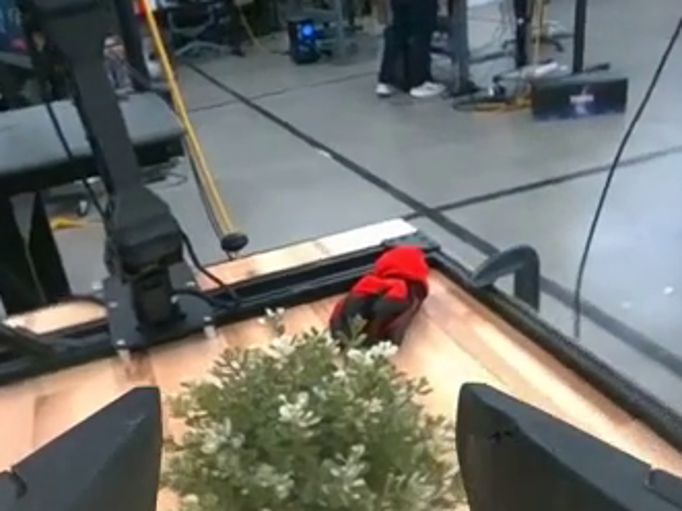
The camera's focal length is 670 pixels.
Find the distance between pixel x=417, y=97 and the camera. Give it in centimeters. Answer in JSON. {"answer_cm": 544}
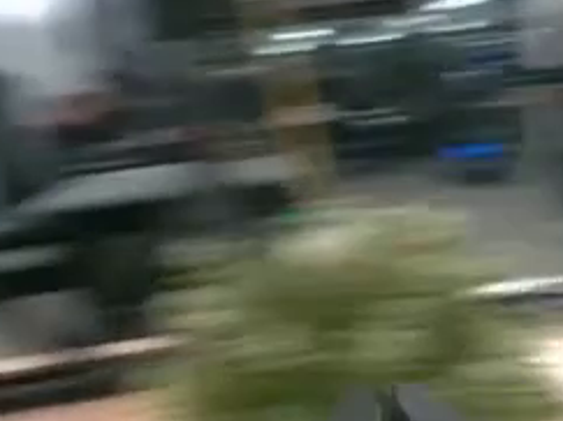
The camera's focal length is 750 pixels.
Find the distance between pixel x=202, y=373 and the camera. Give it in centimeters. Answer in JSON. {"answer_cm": 25}
